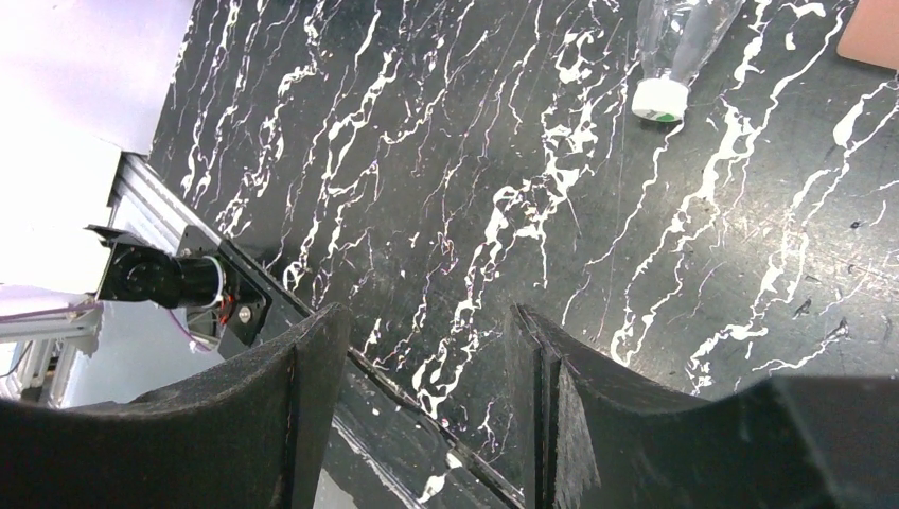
> Describe the plastic bottle's position with the gripper's fingertips as the reference point: three values x, y, z in millimeters, camera axes x right, y down, z forward.
(152, -162, 133)
